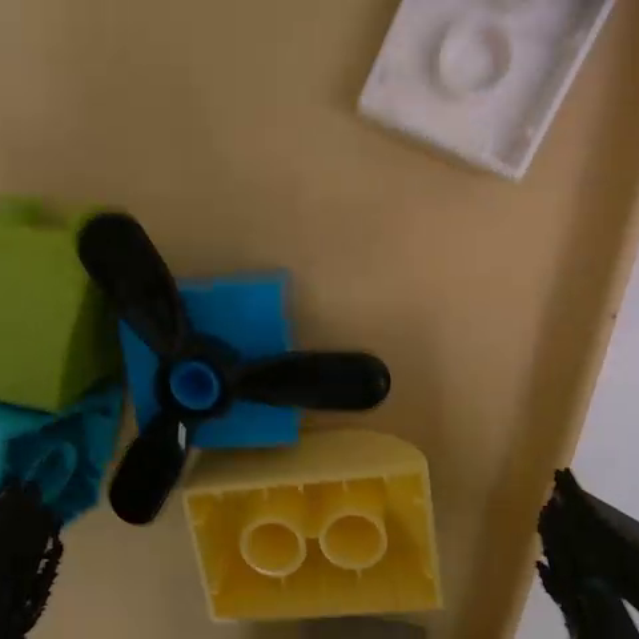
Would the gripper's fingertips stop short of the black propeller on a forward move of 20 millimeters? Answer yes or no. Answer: No
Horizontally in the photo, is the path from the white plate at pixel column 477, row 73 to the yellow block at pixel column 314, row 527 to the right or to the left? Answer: Left
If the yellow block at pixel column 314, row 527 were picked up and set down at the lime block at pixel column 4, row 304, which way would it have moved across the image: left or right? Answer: Left
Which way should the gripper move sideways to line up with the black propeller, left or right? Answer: Left
